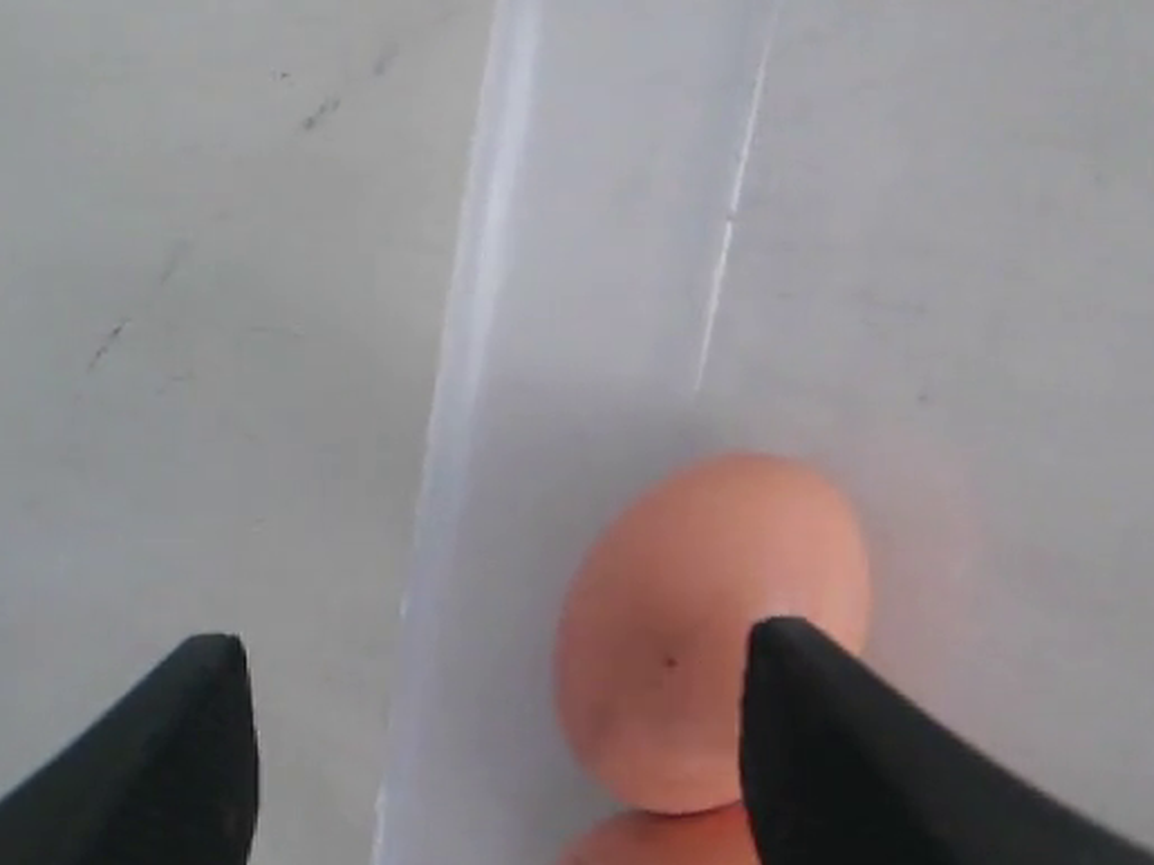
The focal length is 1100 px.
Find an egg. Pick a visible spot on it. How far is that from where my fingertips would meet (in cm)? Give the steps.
Where the fingertips would meet: pixel (494, 707), depth ≈ 12.0 cm
Egg: pixel (745, 538), depth ≈ 15.4 cm
Forward = object depth - fingertip depth = 15.4 - 12.0 = 3.4 cm
Right of the fingertips ≈ 3.5 cm
Down from the fingertips ≈ -1.4 cm
Straight-line distance = √(forward² + right² + down²) = √(3.4² + 3.5² + (-1.4)²) = 5.1 cm
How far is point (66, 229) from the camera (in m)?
0.355
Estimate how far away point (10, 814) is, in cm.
8.2
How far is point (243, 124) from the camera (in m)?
0.289
